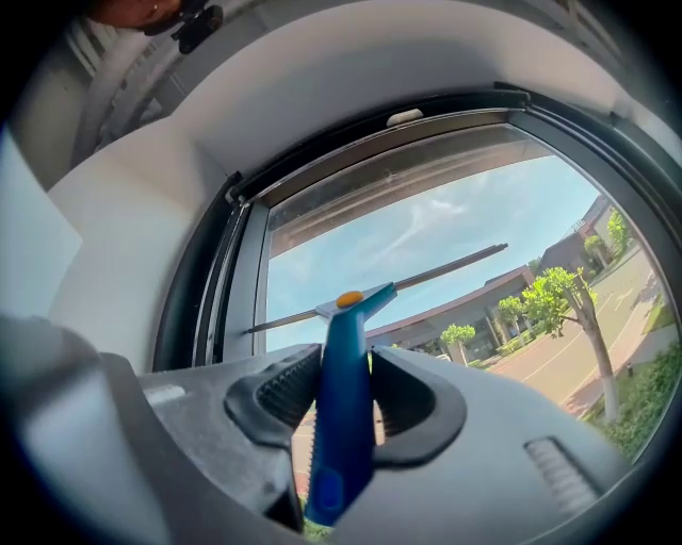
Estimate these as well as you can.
Input: Which is at a greater distance from the camera, the spot at pixel <230, 231> or the spot at pixel <327, 196>?
Output: The spot at pixel <327, 196>.
Input: At what distance from the camera does the spot at pixel <236, 198> appear (centimeters)?
Output: Approx. 29.9 cm.
Input: Which is the more faraway one, the spot at pixel <368, 146> or the spot at pixel <294, 186>?
Output: The spot at pixel <294, 186>.
Input: Length of the straight line joining the spot at pixel <230, 231> and the spot at pixel <294, 186> (centimeters)?
Output: Approx. 19.6 cm.
Input: Work out how far the spot at pixel <328, 152> is from the camera's viewpoint. (in centimeters)
Output: Approx. 25.7 cm.
Input: Please report the distance between the lens and the spot at pixel <254, 131>. (in centimeters)
Output: Approx. 29.3 cm.
